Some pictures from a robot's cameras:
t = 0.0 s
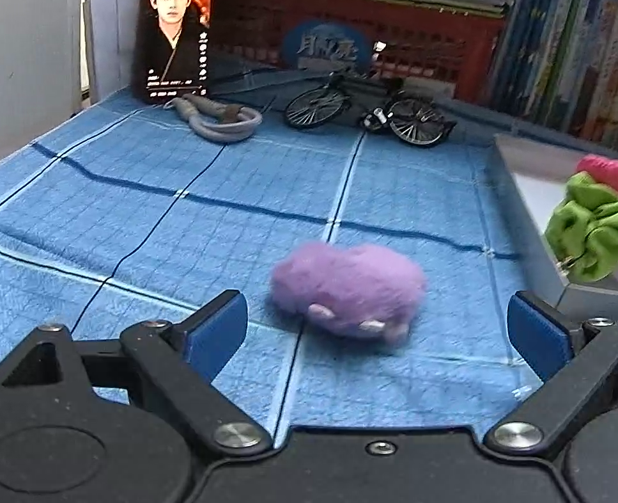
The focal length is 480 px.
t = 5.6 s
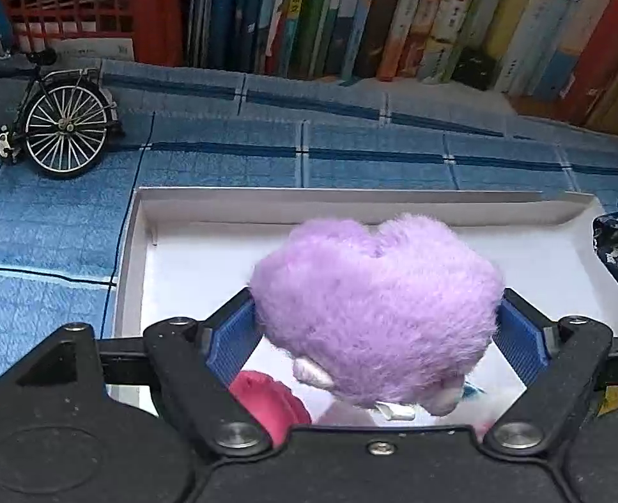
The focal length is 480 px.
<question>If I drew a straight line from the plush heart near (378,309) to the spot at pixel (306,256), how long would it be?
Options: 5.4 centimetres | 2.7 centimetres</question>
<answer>2.7 centimetres</answer>
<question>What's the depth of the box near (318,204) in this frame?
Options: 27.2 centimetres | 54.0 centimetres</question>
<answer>27.2 centimetres</answer>
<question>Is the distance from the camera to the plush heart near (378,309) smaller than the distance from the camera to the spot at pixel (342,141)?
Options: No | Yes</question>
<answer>Yes</answer>
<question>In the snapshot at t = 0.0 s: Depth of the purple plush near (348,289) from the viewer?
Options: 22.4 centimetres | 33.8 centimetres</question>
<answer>22.4 centimetres</answer>
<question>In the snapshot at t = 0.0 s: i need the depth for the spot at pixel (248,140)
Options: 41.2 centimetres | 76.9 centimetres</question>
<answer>41.2 centimetres</answer>
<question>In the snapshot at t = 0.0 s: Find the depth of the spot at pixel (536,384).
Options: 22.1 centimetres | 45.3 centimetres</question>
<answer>22.1 centimetres</answer>
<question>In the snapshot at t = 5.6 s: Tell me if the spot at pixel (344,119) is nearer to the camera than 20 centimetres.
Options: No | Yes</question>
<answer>No</answer>
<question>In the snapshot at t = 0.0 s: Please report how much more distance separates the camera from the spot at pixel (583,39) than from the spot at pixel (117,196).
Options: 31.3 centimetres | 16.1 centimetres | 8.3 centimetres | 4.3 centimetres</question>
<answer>16.1 centimetres</answer>
